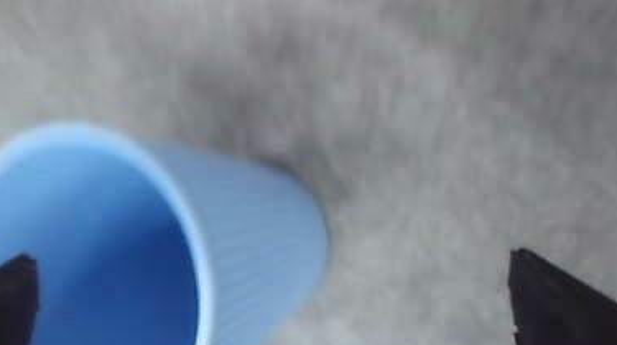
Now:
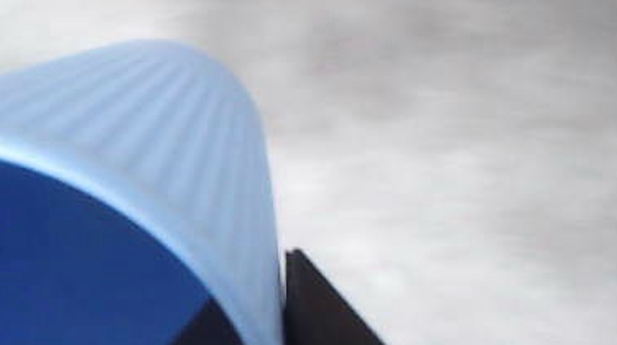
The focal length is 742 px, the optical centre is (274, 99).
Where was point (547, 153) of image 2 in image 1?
[389, 310]
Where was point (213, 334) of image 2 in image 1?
on the gripper
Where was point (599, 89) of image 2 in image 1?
[412, 256]
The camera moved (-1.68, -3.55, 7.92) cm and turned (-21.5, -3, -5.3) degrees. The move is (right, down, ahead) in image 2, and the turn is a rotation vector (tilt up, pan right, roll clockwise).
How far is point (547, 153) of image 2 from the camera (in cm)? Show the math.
Same point in image 1: (389, 310)
Lens distortion: small
With the camera's turn undone = (389, 310) rotated by (21.5, 3, 5.3) degrees = (418, 38)
Shift in x = 418 - 547 = -129 px
Pixels from centre = 418 - 274 = 144 px
Depth = (focal length * move right - pixels from centre * move ahead) / shift = (742 * (-1.68) - 144 * 7.92) / (-129) = (-1246.56 - 1140.48) / (-129) = -2387.04 / (-129) = 18.5 cm
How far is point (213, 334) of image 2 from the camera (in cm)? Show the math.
Same point in image 1: it moves with the camera, so can't triangulate
Estimated depth: about 9.5 cm
